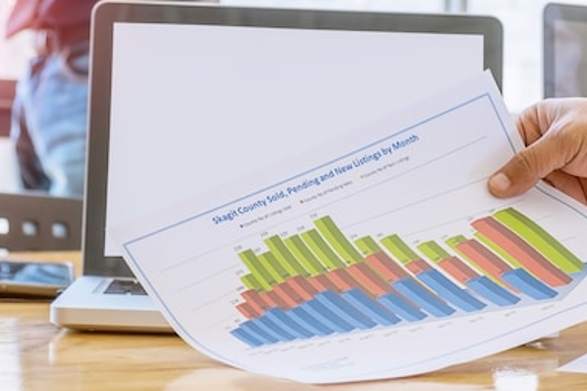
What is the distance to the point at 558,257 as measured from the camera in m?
0.72

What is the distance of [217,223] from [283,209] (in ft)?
0.15

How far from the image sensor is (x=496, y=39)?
978 millimetres

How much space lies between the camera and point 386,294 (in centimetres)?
71

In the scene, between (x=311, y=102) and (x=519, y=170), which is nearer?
(x=519, y=170)

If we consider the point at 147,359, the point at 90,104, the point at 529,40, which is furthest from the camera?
the point at 529,40

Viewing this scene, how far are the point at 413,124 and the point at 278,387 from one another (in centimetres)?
24

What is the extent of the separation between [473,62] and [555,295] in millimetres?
338

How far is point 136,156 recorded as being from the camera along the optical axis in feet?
3.05

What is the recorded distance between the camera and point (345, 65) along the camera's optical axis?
3.20ft

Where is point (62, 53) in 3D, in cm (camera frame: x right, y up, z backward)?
(-48, 30, -217)

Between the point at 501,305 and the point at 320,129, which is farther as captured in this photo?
the point at 320,129

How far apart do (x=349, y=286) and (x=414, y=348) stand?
0.07 meters

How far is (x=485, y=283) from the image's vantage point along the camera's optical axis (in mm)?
712

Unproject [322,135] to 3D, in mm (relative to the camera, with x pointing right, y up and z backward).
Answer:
(26, 56, -968)

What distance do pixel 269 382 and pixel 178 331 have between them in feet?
0.30

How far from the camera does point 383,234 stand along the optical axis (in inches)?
28.7

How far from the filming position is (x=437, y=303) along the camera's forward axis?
0.71 meters

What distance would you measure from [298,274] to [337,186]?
2.7 inches

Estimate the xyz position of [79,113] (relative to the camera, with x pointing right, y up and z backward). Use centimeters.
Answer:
(-44, 17, -213)

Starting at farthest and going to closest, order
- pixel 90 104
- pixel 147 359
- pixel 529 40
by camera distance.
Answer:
1. pixel 529 40
2. pixel 90 104
3. pixel 147 359

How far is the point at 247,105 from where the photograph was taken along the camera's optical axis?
3.13 feet

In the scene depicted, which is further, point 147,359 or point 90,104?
point 90,104
